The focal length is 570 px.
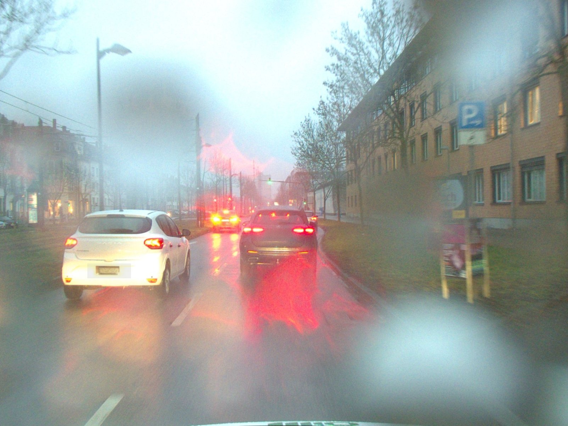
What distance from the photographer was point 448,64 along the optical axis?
880 cm

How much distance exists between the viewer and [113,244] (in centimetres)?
884

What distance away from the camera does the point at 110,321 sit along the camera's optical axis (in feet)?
28.8

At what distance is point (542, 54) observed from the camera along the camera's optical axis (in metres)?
8.46

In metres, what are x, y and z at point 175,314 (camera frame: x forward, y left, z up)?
(8.92, 1.68, -1.50)

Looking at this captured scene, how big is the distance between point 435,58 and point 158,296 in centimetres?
555

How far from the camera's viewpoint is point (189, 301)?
31.0 ft

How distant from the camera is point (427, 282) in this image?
37.3 ft

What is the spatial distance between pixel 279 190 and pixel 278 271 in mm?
1737

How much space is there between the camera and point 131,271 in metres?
8.86

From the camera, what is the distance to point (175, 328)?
884 centimetres

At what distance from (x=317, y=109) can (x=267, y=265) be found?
25.8 meters

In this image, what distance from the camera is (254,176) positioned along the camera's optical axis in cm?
1283

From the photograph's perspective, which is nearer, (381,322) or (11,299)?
(381,322)

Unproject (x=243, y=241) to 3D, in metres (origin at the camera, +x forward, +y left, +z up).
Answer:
(12.90, 0.91, -0.62)

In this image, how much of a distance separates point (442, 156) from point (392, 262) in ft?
19.8

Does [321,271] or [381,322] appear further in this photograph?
[321,271]

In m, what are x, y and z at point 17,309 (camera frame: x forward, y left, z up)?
(8.51, 3.95, -1.36)

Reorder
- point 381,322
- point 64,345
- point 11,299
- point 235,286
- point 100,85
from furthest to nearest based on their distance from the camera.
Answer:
point 100,85 → point 235,286 → point 11,299 → point 64,345 → point 381,322

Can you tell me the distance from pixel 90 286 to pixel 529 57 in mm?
7344

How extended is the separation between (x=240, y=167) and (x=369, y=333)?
630 cm

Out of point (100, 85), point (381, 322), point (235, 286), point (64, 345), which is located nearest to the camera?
point (381, 322)

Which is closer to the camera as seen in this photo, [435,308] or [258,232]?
[435,308]
